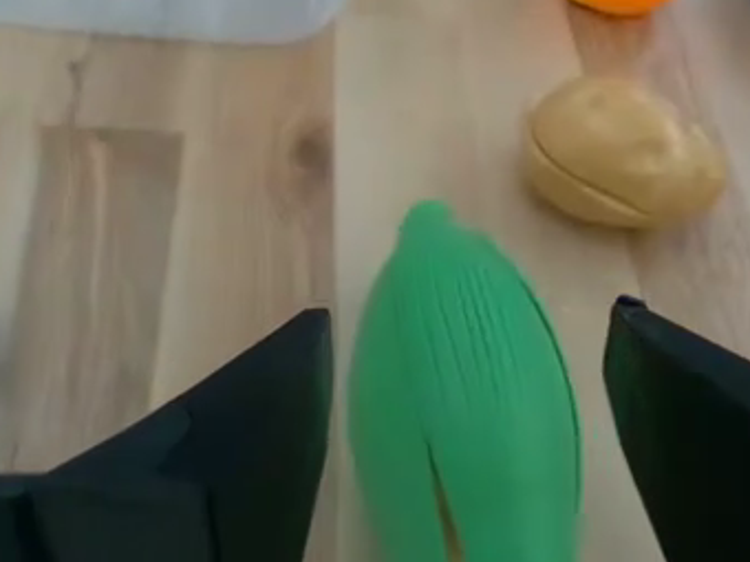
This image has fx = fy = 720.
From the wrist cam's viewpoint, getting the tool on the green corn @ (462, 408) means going down.
